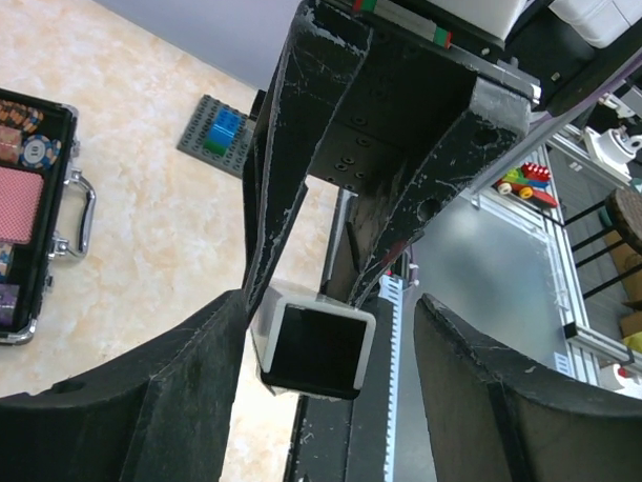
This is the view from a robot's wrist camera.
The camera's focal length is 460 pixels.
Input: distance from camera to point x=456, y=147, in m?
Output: That's 0.143m.
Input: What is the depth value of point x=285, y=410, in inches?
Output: 20.9in or so.
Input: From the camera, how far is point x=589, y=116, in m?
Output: 1.414m, roughly.
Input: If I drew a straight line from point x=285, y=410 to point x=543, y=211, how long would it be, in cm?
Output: Best guess: 84.3cm.
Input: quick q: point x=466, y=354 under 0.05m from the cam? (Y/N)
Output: N
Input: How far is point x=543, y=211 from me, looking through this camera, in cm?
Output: Depth: 108.2cm.
